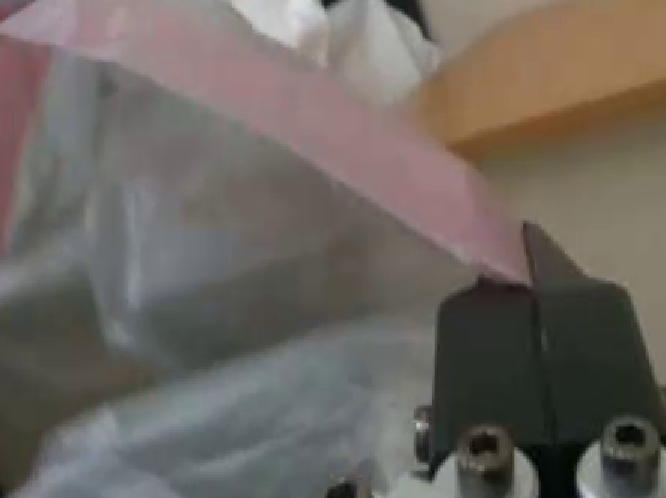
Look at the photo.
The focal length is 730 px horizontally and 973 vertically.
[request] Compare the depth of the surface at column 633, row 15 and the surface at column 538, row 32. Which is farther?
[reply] The surface at column 538, row 32
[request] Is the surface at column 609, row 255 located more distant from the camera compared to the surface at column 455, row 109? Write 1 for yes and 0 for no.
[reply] 0
